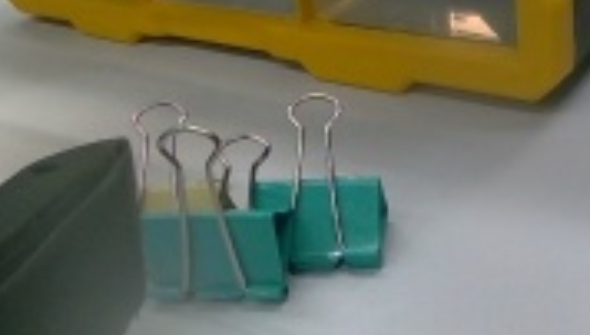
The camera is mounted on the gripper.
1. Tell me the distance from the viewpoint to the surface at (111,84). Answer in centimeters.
39.3 centimeters
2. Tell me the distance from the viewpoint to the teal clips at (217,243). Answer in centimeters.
21.8 centimeters
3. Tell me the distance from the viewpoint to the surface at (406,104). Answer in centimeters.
31.4 centimeters
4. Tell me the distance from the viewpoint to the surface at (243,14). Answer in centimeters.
37.8 centimeters
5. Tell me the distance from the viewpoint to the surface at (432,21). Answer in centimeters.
30.8 centimeters
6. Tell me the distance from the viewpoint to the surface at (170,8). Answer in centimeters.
41.2 centimeters
